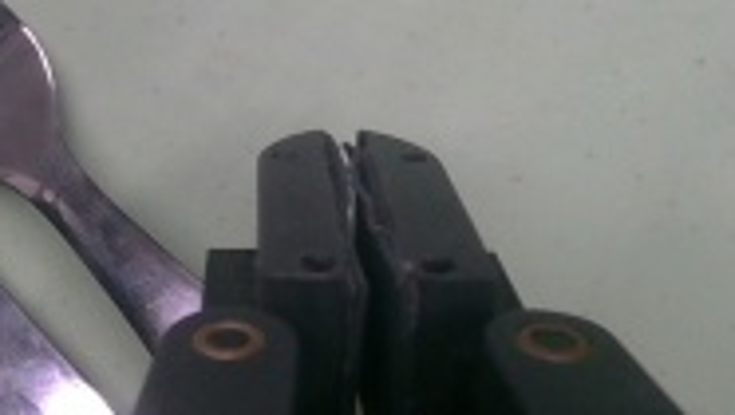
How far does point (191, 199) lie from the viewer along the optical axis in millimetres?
119

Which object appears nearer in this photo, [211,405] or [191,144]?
[211,405]

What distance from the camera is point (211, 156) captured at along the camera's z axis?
0.121 m

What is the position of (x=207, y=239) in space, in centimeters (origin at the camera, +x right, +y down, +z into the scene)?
(-2.2, 0.4, 11.7)

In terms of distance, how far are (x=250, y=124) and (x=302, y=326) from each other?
53 millimetres

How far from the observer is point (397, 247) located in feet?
0.265

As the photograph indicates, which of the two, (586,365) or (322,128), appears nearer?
(586,365)

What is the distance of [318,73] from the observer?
4.91 inches

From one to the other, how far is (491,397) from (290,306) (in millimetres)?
19

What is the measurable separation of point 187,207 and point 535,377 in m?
0.064

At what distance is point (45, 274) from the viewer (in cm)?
11.6

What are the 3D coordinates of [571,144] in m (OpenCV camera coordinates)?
(0.028, -0.009, 0.125)

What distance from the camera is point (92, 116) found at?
121 millimetres

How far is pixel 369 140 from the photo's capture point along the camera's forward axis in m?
0.109

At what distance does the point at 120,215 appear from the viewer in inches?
4.57

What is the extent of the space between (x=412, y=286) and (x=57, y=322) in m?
0.061

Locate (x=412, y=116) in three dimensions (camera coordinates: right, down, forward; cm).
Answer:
(0.6, -1.3, 12.4)

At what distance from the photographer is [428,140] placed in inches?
4.86

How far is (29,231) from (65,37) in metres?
0.030
